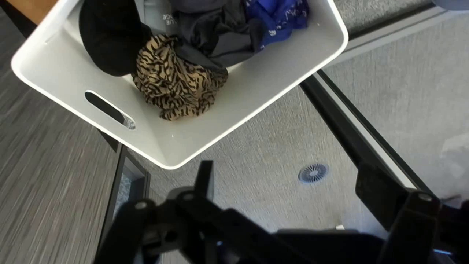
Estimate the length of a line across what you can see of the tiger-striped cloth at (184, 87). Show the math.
Real span ≈ 16.3 cm
Endpoints: (137, 56), (211, 105)
Span in the image = √((211 - 137)² + (105 - 56)²) = 89 px
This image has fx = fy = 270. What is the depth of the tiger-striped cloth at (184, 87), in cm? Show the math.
Depth = focal length × real span / span in the image = 270 × 16.3 / 89 = 49.4 cm
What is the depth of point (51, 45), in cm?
42.0
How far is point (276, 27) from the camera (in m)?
0.459
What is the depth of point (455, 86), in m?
1.587
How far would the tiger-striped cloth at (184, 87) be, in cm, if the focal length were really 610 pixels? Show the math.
Depth = focal length × real span / span in the image = 610 × 16.3 / 89 = 111.7 cm
